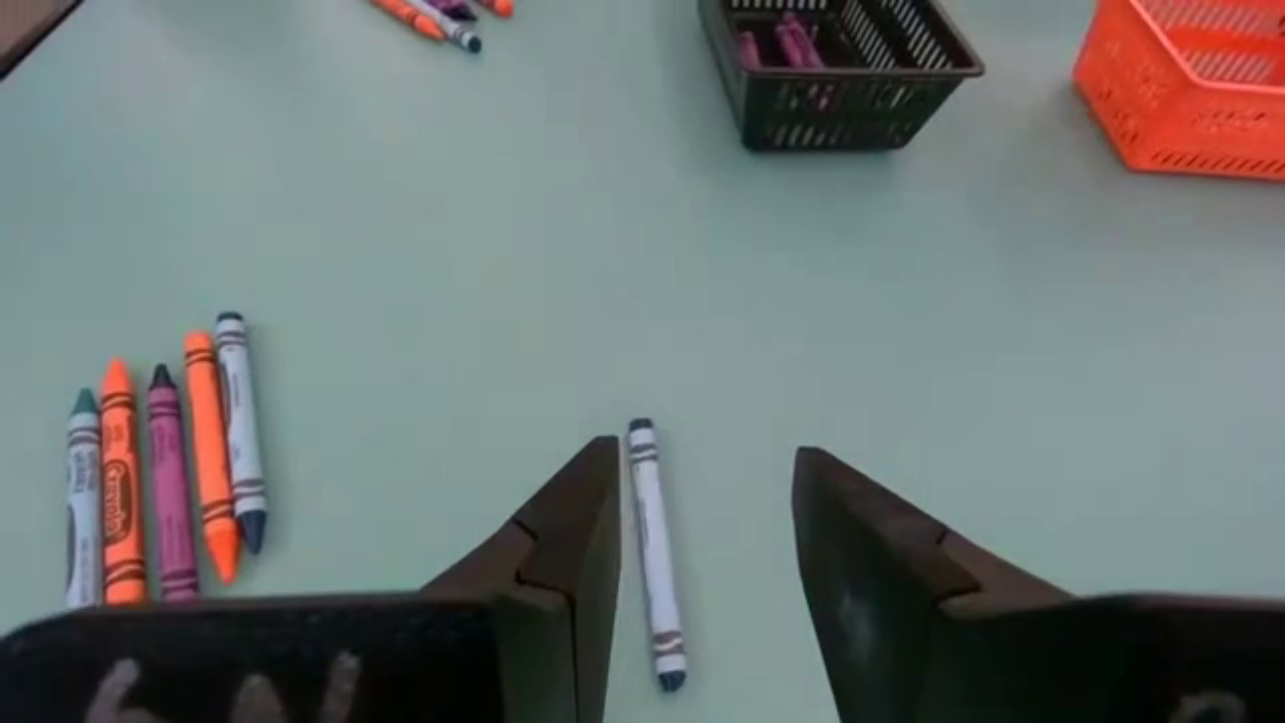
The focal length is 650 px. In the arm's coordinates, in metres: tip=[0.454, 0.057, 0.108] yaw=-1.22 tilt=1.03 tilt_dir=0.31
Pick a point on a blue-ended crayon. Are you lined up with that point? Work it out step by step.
Blue-ended crayon: at (647, 535)
Spot straight below the gripper: (667, 627)
Error right in the picture ≈ -0.006 m
Error up in the picture ≈ 0.027 m
Picture right, in the arm's axes = (cos(yaw), sin(yaw)) = (cos(-1.22), sin(-1.22)) = (0.344, -0.939)
Picture up, in the arm's axes = (-sin(yaw), cos(yaw)) = (0.939, 0.344)
Move = error right × picture right + error up × picture up = -0.006 × (0.344, -0.939) + 0.027 × (0.939, 0.344) = (0.023, 0.015) m
New position = tip + move = (0.454, 0.057) + (0.023, 0.015) = (0.477, 0.072) m
Distance to move = √(0.023² + 0.015²) = 0.027 m
Lined up (within 0.02 m)? 0.027 ≥ 0.02, so no
